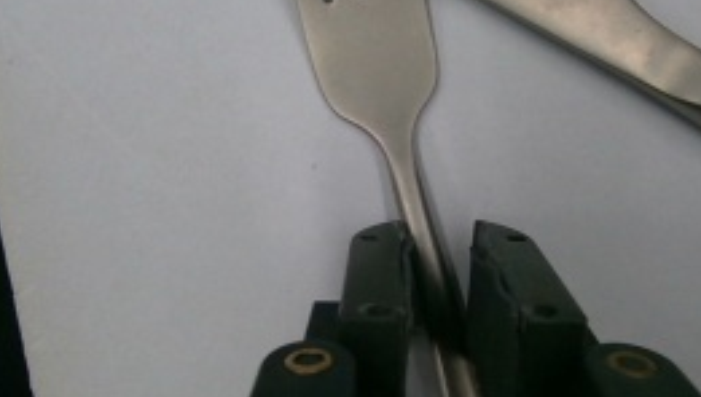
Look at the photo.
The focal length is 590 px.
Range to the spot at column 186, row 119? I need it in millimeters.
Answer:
Roughly 115 millimeters
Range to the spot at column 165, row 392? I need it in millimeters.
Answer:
Roughly 111 millimeters
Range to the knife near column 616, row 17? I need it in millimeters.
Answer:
Roughly 111 millimeters
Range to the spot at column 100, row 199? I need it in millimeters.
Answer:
Roughly 114 millimeters
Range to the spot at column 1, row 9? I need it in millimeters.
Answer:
Roughly 117 millimeters
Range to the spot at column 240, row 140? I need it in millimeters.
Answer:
Roughly 114 millimeters
